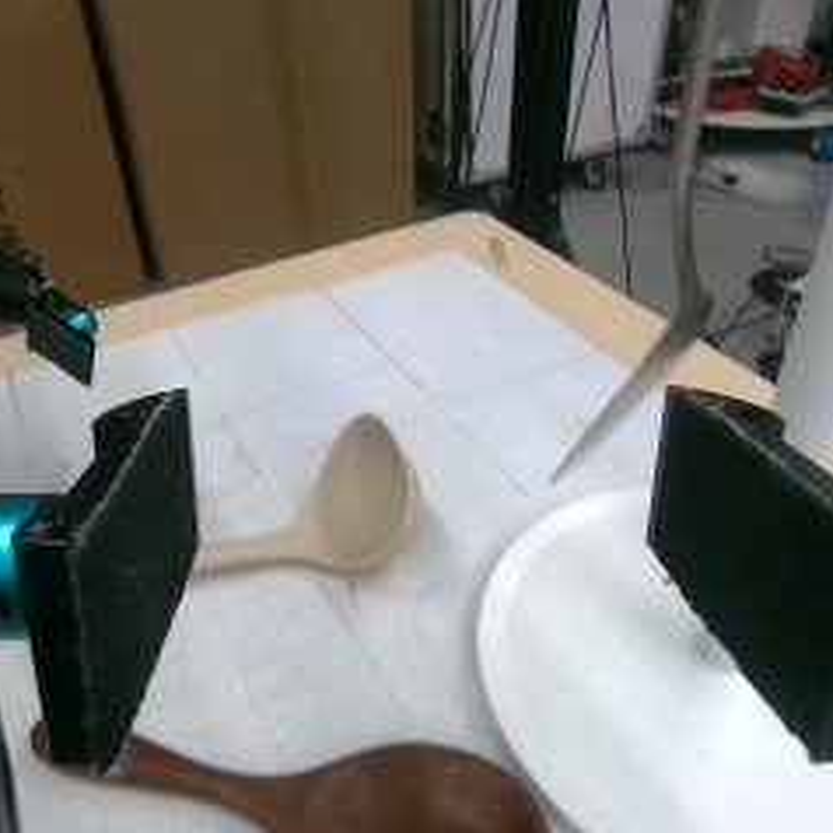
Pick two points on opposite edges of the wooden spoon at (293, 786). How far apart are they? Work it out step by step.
True span ≈ 16.2 cm
Edge pixels: (117, 781), (529, 795)
Span in the image = √((529 − 117)² + (795 − 781)²) = 412 px
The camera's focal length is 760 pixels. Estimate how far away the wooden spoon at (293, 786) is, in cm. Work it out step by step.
Distance from the camera = focal length × true span ÷ span in the image = 760 × 16.2 ÷ 412 = 29.9 cm
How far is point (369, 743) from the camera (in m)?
0.314
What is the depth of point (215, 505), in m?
0.435
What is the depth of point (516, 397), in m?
0.498
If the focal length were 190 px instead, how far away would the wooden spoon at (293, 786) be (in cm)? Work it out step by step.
Distance from the camera = focal length × true span ÷ span in the image = 190 × 16.2 ÷ 412 = 7.5 cm
